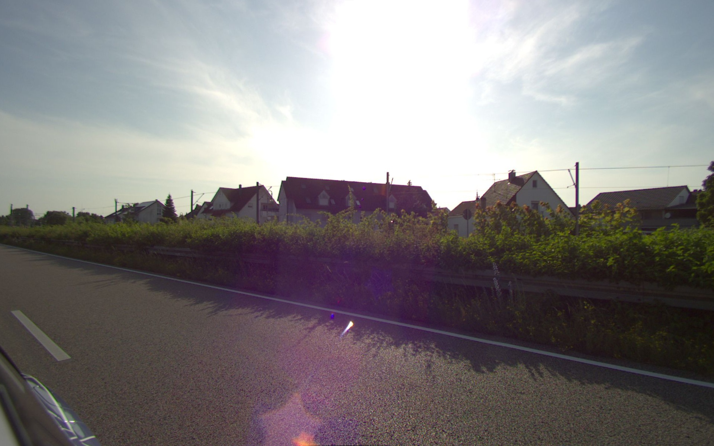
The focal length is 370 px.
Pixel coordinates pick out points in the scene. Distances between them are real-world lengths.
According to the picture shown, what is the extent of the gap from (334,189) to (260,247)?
59.2m

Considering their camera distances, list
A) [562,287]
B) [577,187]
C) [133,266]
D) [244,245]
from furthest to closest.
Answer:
[577,187], [133,266], [244,245], [562,287]

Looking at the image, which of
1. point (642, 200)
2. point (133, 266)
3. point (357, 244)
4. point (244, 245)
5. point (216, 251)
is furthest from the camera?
point (642, 200)

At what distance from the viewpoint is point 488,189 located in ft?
169

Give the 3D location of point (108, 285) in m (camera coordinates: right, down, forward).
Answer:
(-6.53, 1.66, 9.95)

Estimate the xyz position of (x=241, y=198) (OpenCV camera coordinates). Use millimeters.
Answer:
(-23211, -4865, 78539)

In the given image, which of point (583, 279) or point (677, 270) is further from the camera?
point (583, 279)

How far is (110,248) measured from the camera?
17640mm

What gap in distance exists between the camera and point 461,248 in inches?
240

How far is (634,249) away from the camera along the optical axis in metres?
4.68

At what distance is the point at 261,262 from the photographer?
9775mm

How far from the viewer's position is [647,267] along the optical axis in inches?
177

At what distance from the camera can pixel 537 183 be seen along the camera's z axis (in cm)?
4244

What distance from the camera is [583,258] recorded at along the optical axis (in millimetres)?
5082

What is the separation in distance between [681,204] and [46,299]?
245ft

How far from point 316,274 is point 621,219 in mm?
5912

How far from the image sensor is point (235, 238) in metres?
10.4

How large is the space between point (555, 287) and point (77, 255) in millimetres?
23129

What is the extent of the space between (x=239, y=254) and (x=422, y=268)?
5.80 meters

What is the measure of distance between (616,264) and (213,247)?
966cm

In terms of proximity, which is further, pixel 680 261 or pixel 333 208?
pixel 333 208

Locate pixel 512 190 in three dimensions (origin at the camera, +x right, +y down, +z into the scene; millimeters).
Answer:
(19009, -3643, 43802)
